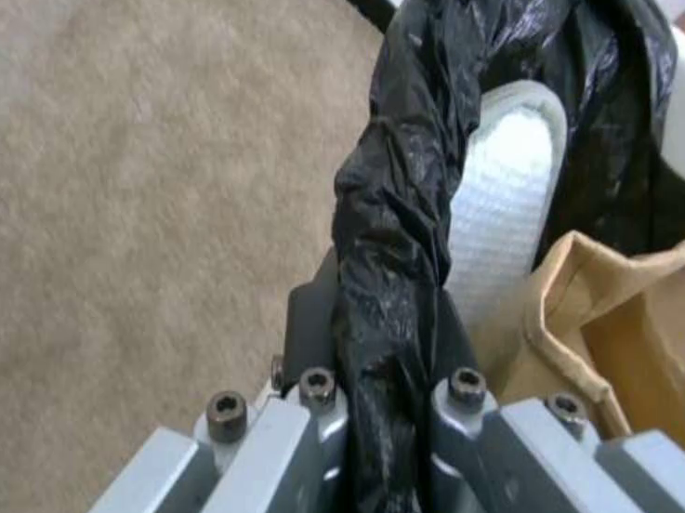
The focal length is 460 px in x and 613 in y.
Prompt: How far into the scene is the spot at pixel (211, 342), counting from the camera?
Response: 513 mm

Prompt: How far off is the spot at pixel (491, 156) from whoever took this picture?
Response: 155 mm

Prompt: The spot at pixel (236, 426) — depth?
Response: 91 mm

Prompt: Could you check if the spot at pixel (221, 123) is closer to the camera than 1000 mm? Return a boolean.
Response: true

